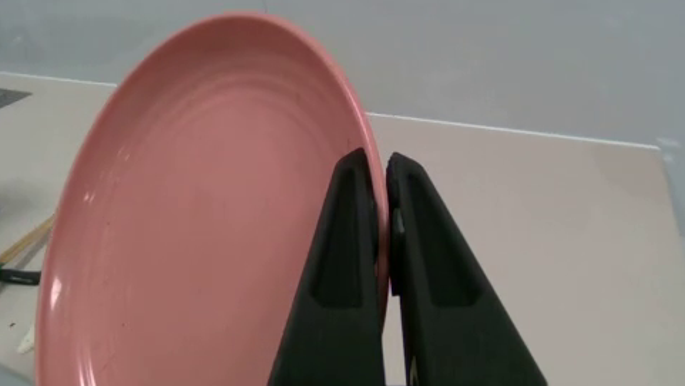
- Can you measure point (x=145, y=76) to point (x=150, y=311) in m? Format: JSON
- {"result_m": 0.089}
- Can you measure point (x=20, y=126) to point (x=40, y=158) in m? Format: JSON
- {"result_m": 0.161}
- Can you measure point (x=348, y=352) to point (x=563, y=194) in m? Format: JSON
- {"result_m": 0.572}
- From the camera's viewpoint, is point (x=563, y=194) closer in than point (x=40, y=158)? Format: JSON
- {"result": true}
- what depth is point (x=150, y=311) at
I need it in m. Format: JSON
- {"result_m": 0.180}
- distance from camera to point (x=348, y=352) in m? Format: JSON
- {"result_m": 0.071}
